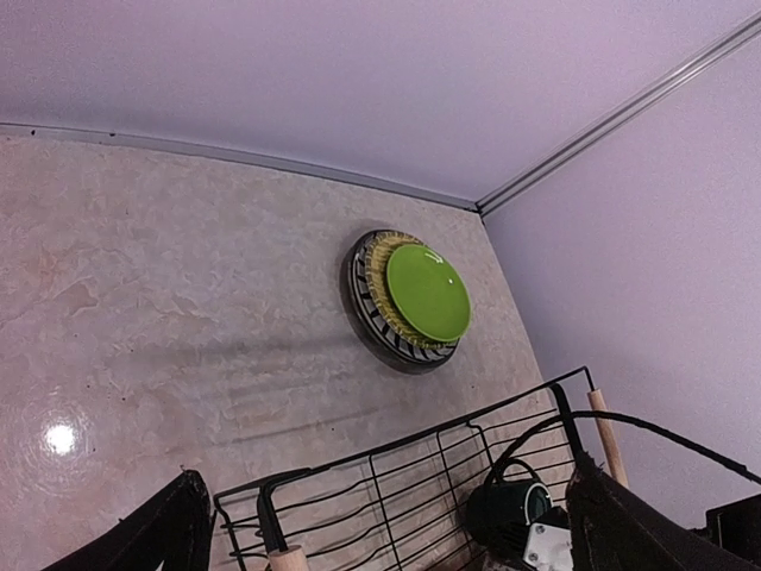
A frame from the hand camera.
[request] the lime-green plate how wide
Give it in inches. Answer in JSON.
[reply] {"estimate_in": 6.0}
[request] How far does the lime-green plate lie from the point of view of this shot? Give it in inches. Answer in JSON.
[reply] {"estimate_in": 22.9}
